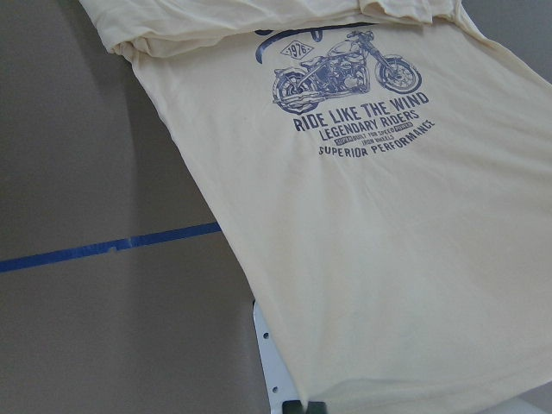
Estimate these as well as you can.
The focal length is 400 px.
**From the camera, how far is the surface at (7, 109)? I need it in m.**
~0.362m

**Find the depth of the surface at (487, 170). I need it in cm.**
~39.3cm

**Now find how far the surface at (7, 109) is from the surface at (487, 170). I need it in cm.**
~45.5cm

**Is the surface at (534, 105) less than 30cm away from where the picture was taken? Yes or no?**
no

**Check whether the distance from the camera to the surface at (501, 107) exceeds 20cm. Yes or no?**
yes

